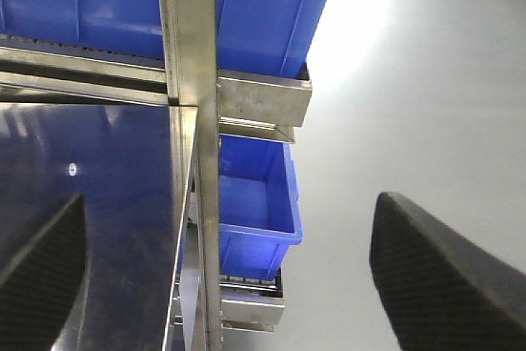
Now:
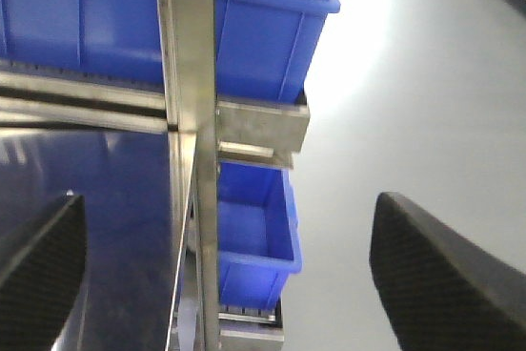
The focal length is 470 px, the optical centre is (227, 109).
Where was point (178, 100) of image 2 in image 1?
[179, 74]
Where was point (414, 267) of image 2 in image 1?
on the gripper
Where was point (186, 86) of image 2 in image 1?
[187, 60]
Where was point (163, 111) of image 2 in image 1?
[163, 84]
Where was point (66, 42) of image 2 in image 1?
[65, 16]
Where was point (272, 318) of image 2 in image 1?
[272, 286]
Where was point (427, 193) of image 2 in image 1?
[427, 169]
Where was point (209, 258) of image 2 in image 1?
[210, 230]
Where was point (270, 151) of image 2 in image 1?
[271, 124]
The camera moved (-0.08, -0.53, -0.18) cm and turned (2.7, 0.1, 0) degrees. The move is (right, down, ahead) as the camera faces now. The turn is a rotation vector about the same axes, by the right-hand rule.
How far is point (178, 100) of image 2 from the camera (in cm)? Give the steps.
Same point in image 1: (179, 74)
Lens distortion: small
With the camera's turn undone = (179, 74) rotated by (-2.7, -0.1, 0) degrees = (178, 96)
Shift in y = 96 - 100 = -4 px, too small to triangulate
Depth by eye ≈ 59.4 cm
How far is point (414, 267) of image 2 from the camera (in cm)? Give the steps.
Same point in image 1: it moves with the camera, so can't triangulate
Depth by eye ≈ 9.8 cm
